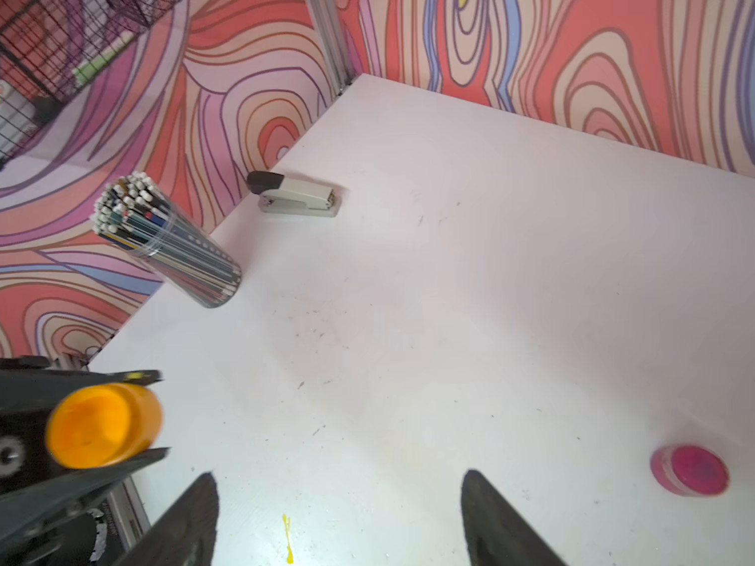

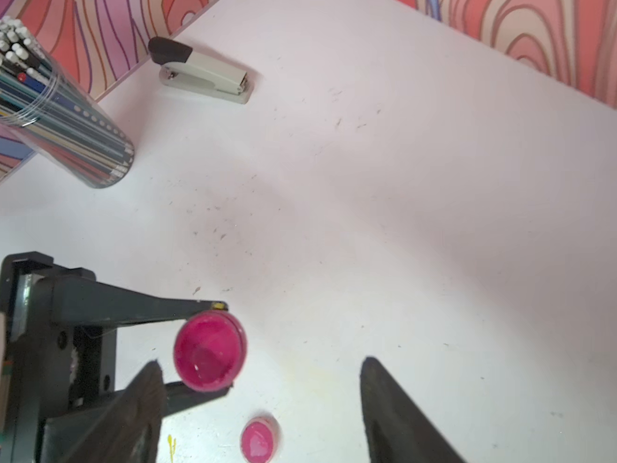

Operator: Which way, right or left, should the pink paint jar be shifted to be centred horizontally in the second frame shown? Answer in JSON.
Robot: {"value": "right"}
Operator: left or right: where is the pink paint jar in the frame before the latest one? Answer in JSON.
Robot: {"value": "right"}
